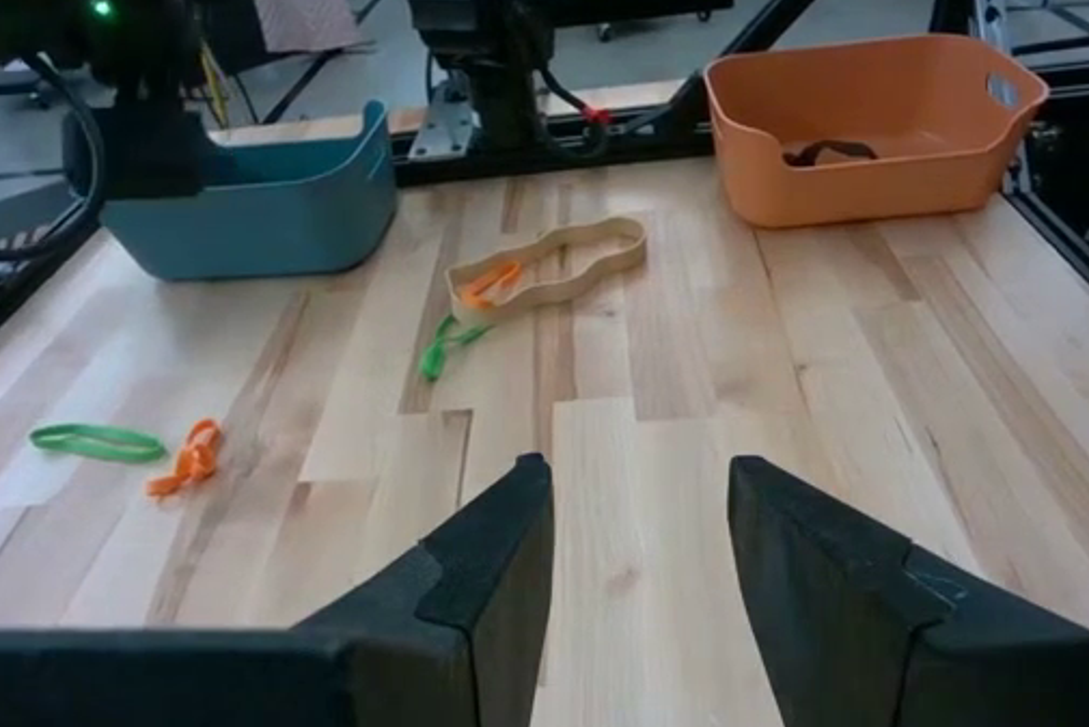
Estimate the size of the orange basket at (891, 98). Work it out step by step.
Physical size ≈ 19.2 cm
Edges: (717, 145), (1034, 113)
Apparent size = sqrt((1034 - 717)^2 + (145 - 113)^2) = 319 px
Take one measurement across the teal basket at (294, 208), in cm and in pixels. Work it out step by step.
Physical size ≈ 19.1 cm
Edges: (129, 253), (392, 175)
Apparent size = sqrt((392 - 129)^2 + (253 - 175)^2) = 274 px
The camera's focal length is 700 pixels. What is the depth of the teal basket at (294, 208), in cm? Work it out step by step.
Depth = focal length * physical size / apparent size = 700 * 19.1 / 274 = 48.8 cm
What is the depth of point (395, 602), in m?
0.062
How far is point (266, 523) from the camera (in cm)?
33.7
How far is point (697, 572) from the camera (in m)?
0.294
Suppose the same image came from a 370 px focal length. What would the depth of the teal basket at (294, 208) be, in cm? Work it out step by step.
Depth = focal length * physical size / apparent size = 370 * 19.1 / 274 = 25.8 cm
